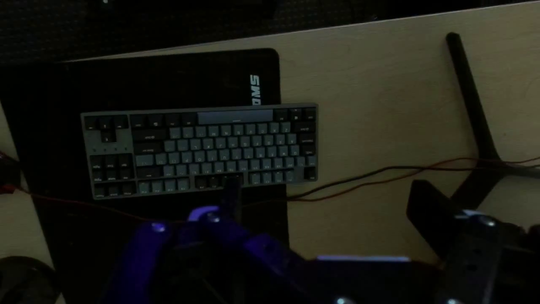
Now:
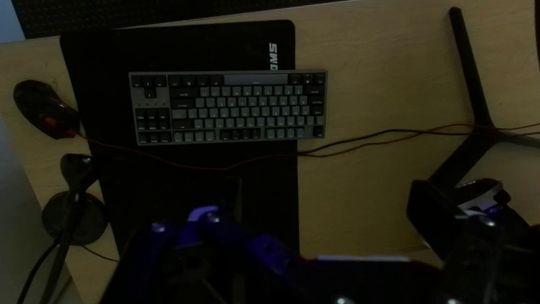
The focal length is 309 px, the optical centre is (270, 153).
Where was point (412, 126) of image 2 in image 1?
[413, 162]
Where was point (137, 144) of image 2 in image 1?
[93, 198]
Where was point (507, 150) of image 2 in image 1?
[514, 183]
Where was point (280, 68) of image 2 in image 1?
[263, 103]
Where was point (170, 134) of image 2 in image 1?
[134, 184]
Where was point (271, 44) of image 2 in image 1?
[252, 76]
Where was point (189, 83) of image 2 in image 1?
[155, 124]
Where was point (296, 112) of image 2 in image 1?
[284, 153]
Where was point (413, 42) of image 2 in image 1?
[410, 71]
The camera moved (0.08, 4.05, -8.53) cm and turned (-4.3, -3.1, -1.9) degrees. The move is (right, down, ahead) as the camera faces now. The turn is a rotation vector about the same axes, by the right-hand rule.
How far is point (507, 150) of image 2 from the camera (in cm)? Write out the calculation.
In image 1: (514, 183)
Lens distortion: small
Without the rotation = (514, 183) rotated by (4.3, 3.1, 1.9) degrees = (540, 169)
Disparity in x = 540 − 507 = 33 px
Pixels from centre = 540 − 270 = 270 px
Depth = (focal length × move right − pixels from centre × move ahead) ÷ disparity = (309 × 0.08 − 270 × (-8.53)) ÷ 33 = (24.72 − (-2303.1)) ÷ 33 = 2327.82 ÷ 33 = 70.5 cm
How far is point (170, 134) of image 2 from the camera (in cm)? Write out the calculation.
In image 1: (134, 184)
Lens distortion: small
Without the rotation = (134, 184) rotated by (4.3, 3.1, 1.9) degrees = (153, 156)
Disparity in y = 156 − 134 = 22 px
Pixels from centre = 156 − 153 = 3 px
Depth = (focal length × move down − pixels from centre × move ahead) ÷ disparity = (309 × 4.05 − 3 × (-8.53)) ÷ 22 = (1251.45 − (-25.59)) ÷ 22 = 1277.04 ÷ 22 = 58.0 cm
